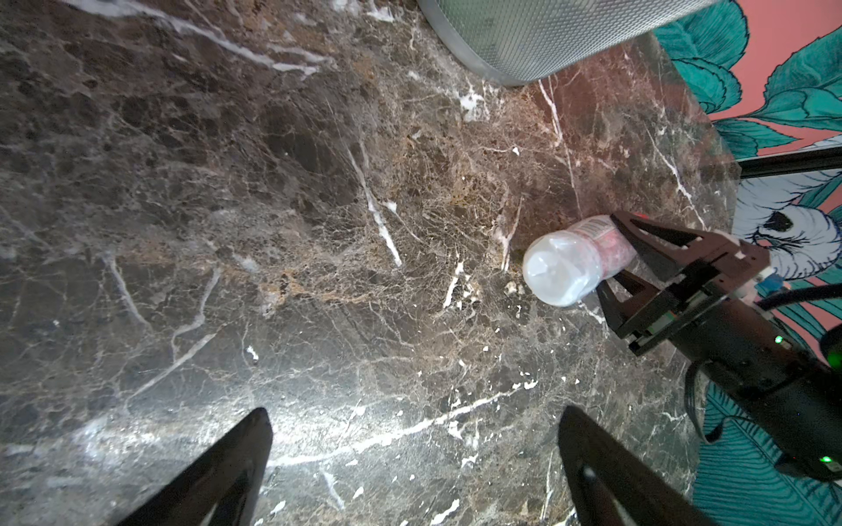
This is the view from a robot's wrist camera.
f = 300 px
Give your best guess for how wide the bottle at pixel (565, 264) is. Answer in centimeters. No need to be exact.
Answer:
Approximately 5 centimeters
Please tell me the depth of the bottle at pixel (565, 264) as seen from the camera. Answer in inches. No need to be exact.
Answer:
Approximately 9 inches
